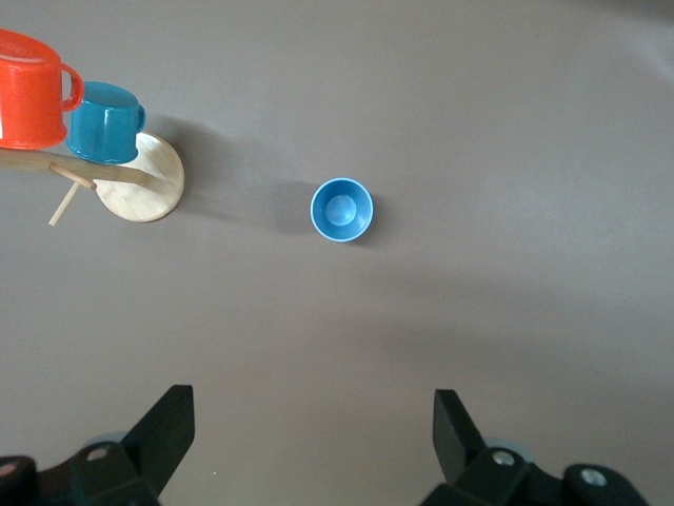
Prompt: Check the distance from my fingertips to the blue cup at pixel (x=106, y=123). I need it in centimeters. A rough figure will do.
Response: Close to 43 cm.

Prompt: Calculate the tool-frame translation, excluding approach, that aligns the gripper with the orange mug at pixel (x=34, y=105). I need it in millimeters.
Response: To line the gripper up with the orange mug at pixel (x=34, y=105) in its own frame, it should move 235 mm left and 169 mm up.

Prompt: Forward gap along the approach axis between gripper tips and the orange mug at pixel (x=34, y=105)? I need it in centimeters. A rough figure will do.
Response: Around 17 cm forward.

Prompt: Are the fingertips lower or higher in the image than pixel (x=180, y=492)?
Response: The fingertips are higher in the image.

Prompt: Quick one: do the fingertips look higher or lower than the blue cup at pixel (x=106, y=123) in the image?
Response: In the image, the fingertips appear lower than the blue cup at pixel (x=106, y=123).

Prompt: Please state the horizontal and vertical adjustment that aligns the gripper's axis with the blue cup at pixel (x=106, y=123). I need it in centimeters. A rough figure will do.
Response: The sideways and vertical offset from the gripper's axis to the blue cup at pixel (x=106, y=123) is 25 cm left and 18 cm up.

